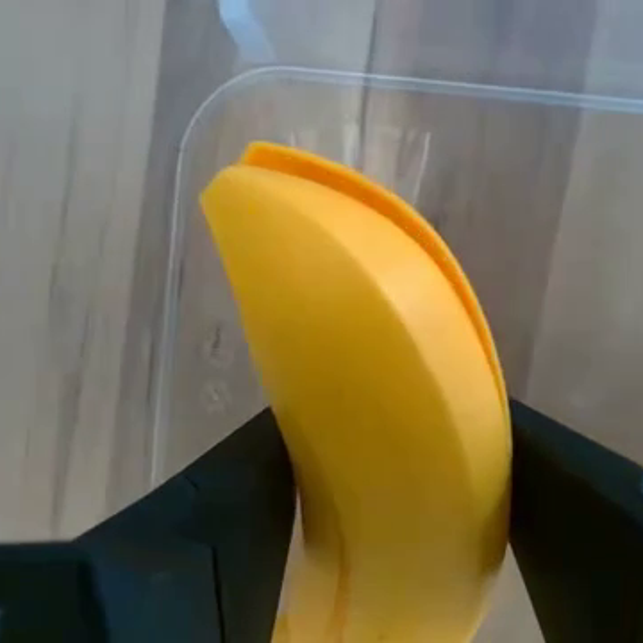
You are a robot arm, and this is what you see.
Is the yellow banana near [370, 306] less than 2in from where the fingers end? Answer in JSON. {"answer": true}
